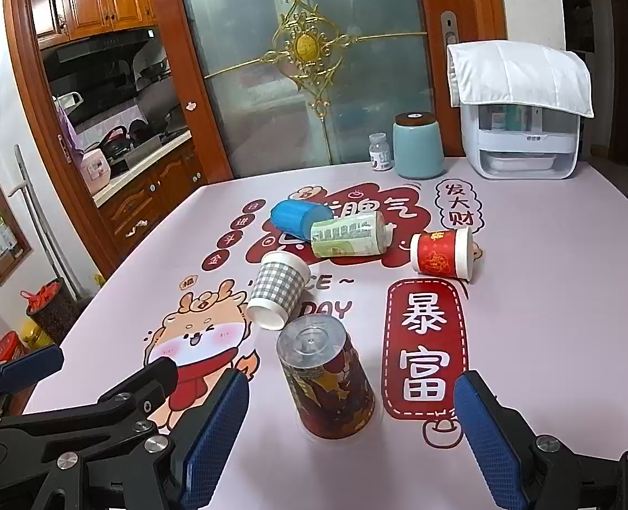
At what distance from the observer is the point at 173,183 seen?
75.71 inches

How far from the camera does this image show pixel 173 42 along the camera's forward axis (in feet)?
2.487

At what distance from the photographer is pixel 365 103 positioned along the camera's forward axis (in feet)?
2.692

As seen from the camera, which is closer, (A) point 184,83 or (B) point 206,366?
(B) point 206,366

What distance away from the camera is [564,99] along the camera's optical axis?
474 mm

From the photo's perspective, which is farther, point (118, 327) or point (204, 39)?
point (204, 39)

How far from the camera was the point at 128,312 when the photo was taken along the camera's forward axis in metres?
0.559

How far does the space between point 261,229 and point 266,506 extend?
518mm

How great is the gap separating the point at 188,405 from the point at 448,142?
79.6cm

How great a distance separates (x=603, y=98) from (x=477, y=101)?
2.845 m

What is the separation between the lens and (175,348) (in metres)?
0.452

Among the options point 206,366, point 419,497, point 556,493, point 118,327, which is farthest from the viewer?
point 118,327

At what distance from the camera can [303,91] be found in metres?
0.832

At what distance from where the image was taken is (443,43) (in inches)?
25.68

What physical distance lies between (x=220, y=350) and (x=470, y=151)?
63.6cm

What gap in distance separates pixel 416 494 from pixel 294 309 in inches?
11.39

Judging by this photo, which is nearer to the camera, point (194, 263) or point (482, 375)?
point (482, 375)

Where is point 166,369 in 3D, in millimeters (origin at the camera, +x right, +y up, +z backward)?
(-74, -54, -149)

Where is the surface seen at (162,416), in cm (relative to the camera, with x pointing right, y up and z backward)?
(-19.5, -19.4, -35.7)

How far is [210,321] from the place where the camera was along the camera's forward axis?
484 mm

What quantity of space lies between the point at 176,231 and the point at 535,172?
33.37 inches

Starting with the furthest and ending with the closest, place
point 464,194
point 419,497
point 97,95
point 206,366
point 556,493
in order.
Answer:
point 97,95 → point 464,194 → point 206,366 → point 419,497 → point 556,493

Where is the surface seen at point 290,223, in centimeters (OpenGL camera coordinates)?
(-4.1, 5.4, -57.7)
